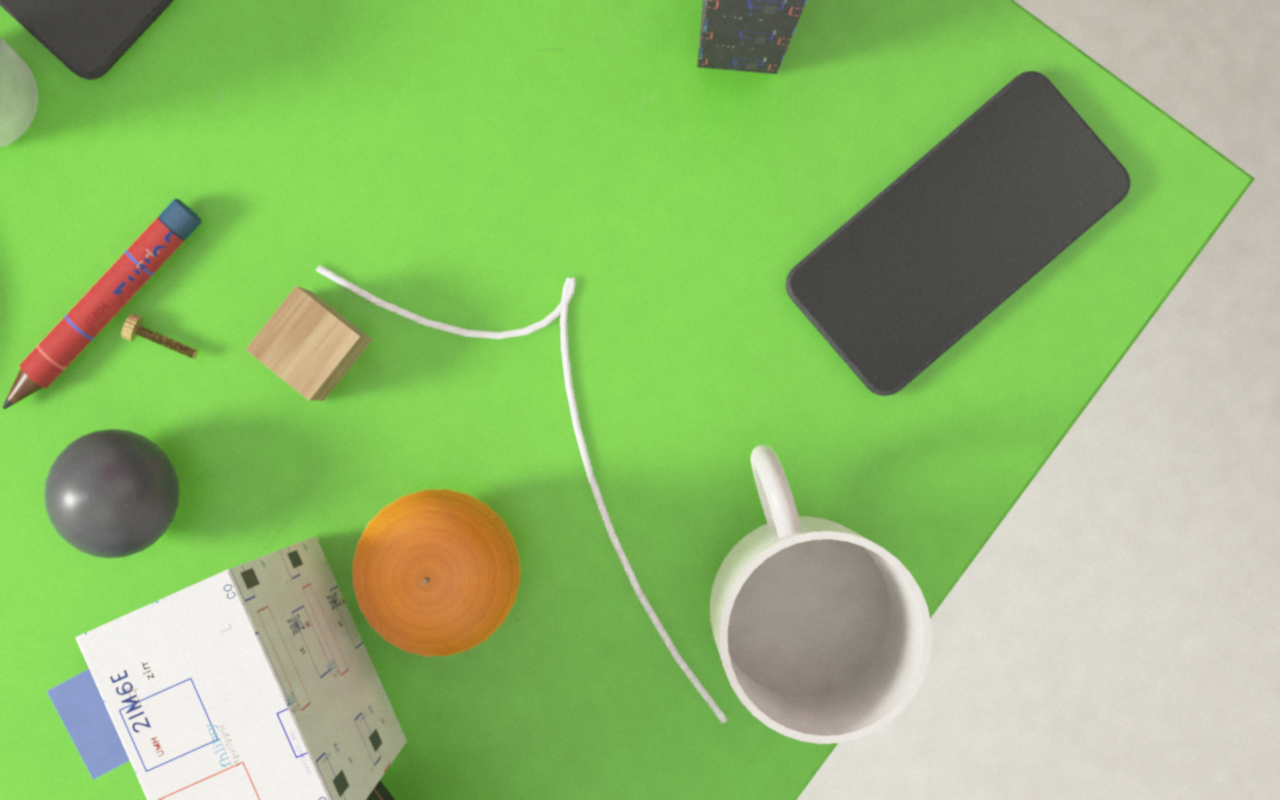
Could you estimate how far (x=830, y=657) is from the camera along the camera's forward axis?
774 millimetres

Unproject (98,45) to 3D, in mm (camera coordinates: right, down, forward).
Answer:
(-244, -160, 772)

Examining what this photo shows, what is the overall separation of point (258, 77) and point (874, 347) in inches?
12.03

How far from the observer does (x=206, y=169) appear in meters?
0.780

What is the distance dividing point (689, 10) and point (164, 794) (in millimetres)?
408

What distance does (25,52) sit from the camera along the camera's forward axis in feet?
2.560

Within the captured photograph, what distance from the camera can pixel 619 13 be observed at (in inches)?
30.72

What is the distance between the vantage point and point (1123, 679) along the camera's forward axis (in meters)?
1.539

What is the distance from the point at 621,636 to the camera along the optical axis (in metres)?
0.778

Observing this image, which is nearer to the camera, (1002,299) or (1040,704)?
(1002,299)

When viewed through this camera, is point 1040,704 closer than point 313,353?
No

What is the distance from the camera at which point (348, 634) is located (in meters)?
0.756

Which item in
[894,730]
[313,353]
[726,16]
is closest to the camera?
[726,16]

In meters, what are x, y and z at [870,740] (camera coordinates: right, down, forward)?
(0.207, 0.306, 1.538)

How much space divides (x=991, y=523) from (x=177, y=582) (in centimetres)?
37.1

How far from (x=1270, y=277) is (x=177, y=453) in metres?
1.097

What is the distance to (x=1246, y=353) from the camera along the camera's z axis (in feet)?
5.054

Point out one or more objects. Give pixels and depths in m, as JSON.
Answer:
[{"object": "phone", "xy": [957, 233], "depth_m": 0.771}, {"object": "ball", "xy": [111, 493], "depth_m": 0.723}]
